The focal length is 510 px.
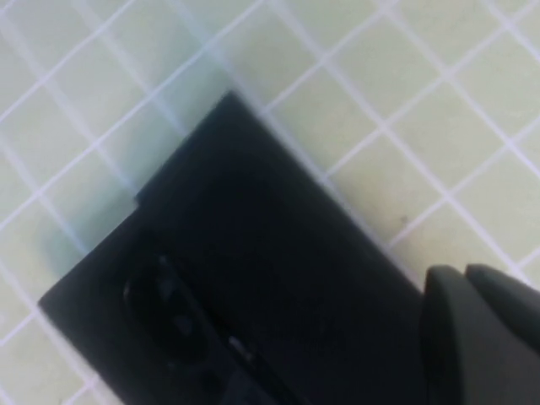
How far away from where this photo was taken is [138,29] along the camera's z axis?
1.002ft

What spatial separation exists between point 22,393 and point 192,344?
4.89 inches

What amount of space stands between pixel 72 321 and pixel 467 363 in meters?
0.22

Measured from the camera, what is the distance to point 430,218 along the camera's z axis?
27.3 cm

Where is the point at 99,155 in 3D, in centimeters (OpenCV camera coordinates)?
(-9.9, -3.4, 30.1)

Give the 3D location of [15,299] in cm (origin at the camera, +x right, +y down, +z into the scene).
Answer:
(-14.7, 5.0, 30.0)

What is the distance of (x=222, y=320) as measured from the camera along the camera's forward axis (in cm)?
24.7

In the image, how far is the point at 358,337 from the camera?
25.4cm

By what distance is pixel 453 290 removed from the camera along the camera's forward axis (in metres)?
0.10

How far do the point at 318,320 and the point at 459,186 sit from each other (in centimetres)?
10.3

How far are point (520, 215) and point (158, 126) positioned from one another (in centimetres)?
20.4

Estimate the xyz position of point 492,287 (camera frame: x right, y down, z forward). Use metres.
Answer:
(0.044, 0.014, 0.101)

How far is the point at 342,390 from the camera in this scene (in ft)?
0.82

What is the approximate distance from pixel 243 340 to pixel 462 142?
15.5 cm

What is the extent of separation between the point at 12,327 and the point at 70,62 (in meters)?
0.16

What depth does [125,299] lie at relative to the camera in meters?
0.25

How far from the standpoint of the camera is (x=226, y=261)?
0.826ft

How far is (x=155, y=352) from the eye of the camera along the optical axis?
0.24m
